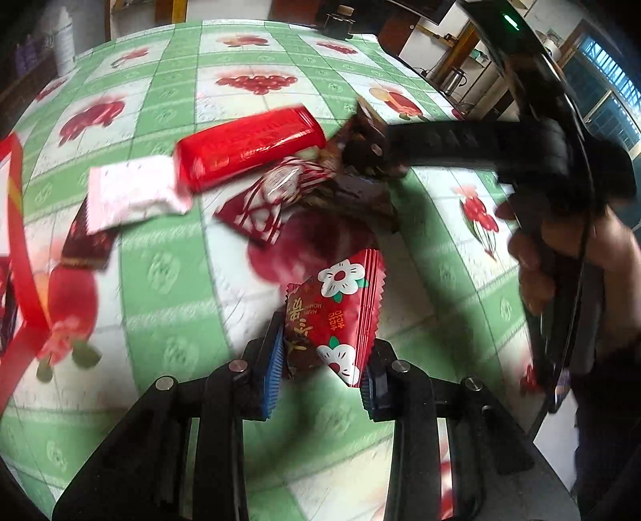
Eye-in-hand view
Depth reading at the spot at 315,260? approx. 15.0 cm
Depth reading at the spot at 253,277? approx. 13.4 cm
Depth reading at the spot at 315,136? approx. 15.9 cm
